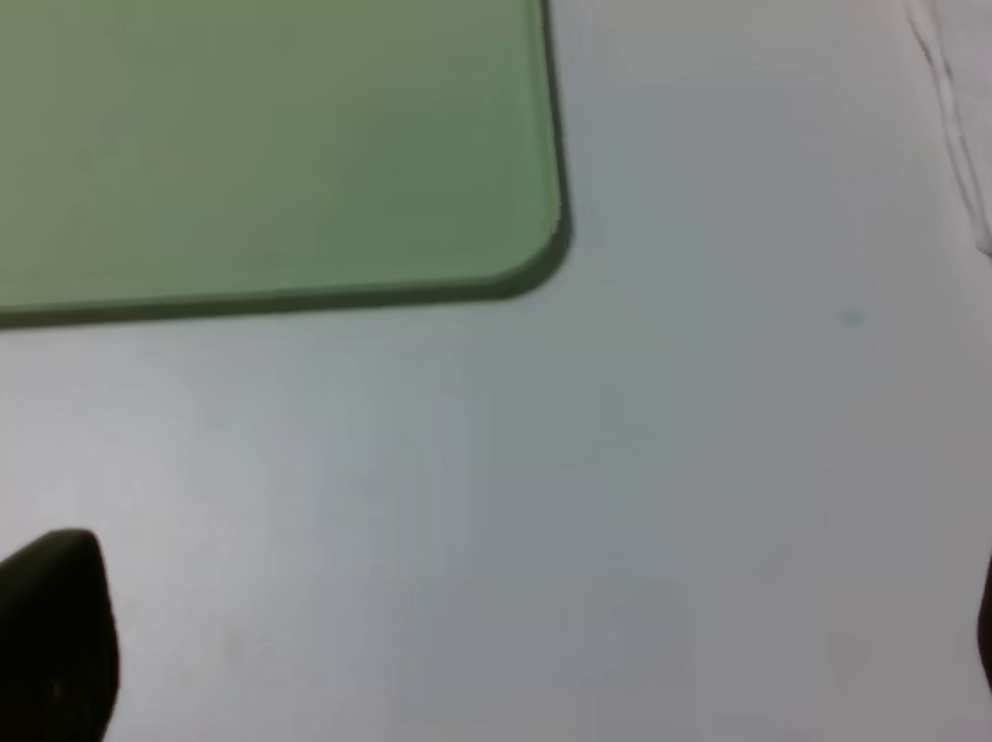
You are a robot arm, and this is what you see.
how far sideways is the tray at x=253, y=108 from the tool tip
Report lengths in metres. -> left 0.105
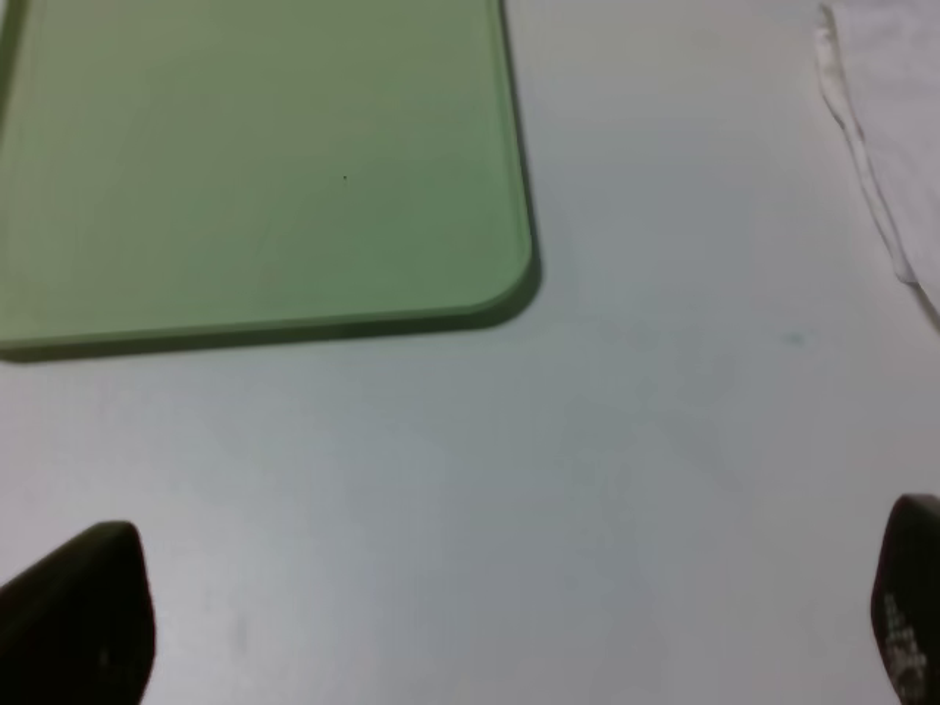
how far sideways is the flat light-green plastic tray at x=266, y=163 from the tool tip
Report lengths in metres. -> left 0.104
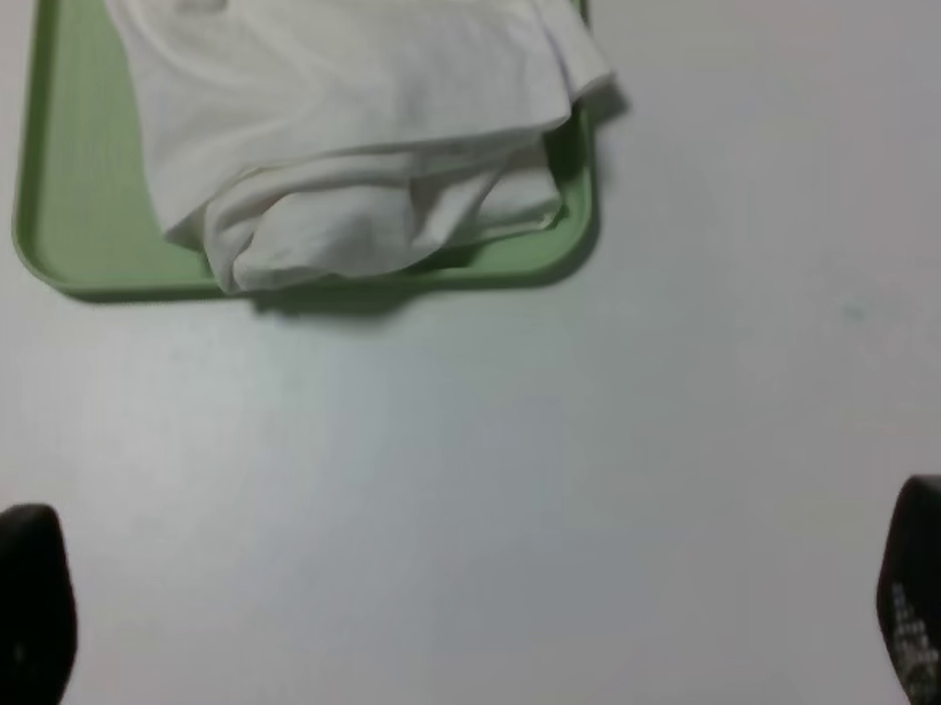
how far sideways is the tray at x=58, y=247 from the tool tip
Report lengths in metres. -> left 0.174
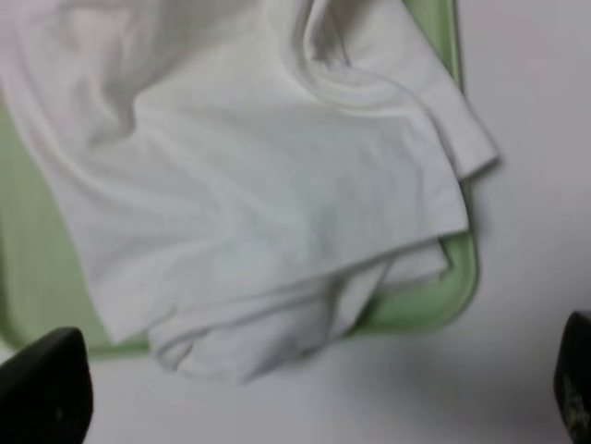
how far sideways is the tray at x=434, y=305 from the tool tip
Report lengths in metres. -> right 0.067
